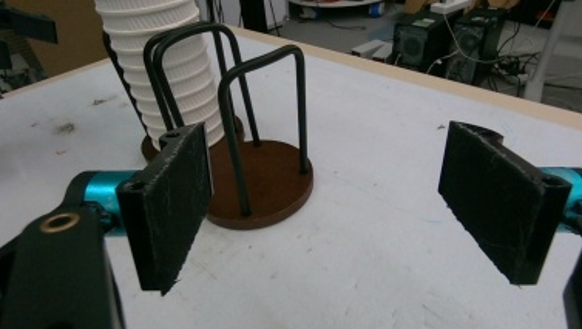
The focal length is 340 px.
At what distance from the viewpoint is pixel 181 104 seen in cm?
30.2

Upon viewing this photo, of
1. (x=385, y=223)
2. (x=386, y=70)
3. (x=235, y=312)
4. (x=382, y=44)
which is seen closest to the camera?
(x=235, y=312)

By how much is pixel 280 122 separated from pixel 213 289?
20.7 cm

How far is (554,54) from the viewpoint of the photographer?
188.0cm

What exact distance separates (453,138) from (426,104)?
315mm

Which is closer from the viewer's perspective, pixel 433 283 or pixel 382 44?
pixel 433 283

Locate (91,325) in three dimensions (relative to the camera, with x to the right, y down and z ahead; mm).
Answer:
(-28, 22, 47)

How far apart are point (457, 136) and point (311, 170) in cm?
20.2

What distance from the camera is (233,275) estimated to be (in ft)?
0.768

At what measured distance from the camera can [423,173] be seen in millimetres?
297

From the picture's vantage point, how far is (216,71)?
0.514 meters

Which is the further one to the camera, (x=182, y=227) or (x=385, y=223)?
(x=385, y=223)

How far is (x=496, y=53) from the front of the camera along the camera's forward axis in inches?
65.71

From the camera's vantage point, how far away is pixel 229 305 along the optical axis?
218 mm

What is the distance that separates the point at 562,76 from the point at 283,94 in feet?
6.321

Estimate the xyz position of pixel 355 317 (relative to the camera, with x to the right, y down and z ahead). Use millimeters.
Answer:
(40, 93, 204)

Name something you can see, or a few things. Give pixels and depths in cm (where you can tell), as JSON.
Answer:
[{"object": "cups", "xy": [189, 78], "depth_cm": 29.0}, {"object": "empty ring", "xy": [270, 181]}]

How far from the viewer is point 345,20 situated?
2.726 m
